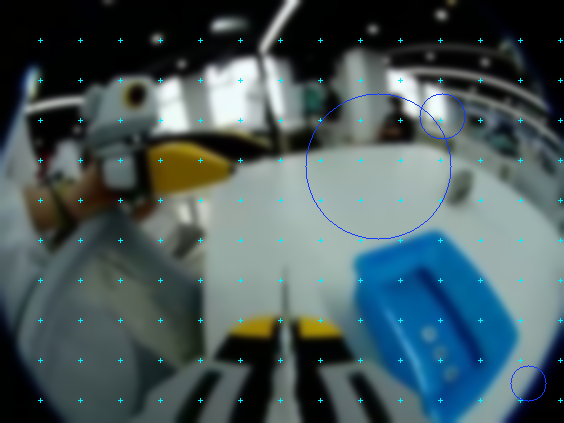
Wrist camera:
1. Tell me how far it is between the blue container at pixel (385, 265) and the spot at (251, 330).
0.142 metres
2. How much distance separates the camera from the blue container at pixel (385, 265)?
0.162 metres
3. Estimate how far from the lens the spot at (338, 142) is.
2.246 metres
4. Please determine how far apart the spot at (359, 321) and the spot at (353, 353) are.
0.035 metres
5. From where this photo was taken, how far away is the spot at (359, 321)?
0.154 metres
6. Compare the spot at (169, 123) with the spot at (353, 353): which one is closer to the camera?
the spot at (353, 353)
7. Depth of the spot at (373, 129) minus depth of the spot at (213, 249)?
2.880 metres
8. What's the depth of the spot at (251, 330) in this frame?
0.080 metres
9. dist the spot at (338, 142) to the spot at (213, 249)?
2.422 metres
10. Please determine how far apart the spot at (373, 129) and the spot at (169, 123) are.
4.226 metres
